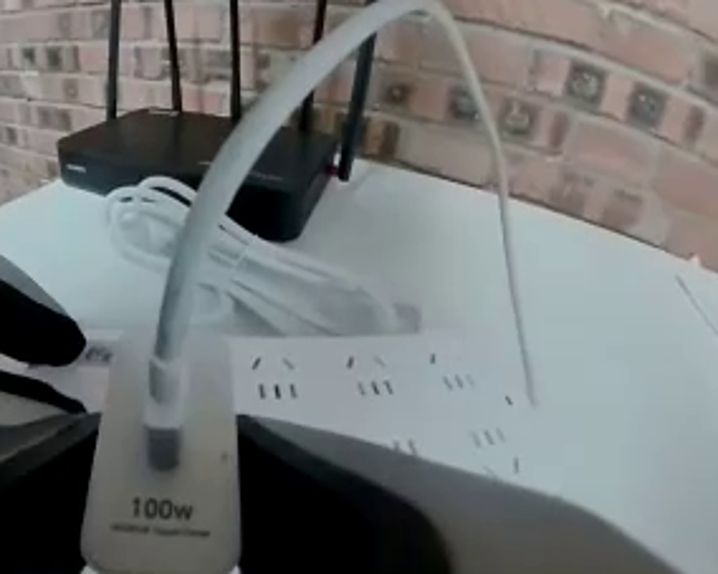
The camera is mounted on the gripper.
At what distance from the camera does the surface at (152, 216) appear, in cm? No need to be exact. 21 cm.
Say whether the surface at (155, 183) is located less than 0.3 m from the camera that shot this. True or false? True.
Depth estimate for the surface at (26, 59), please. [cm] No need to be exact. 44 cm.
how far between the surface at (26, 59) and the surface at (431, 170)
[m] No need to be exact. 0.73 m.
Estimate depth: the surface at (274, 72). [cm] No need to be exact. 44 cm.
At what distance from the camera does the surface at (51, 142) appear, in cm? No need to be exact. 54 cm.
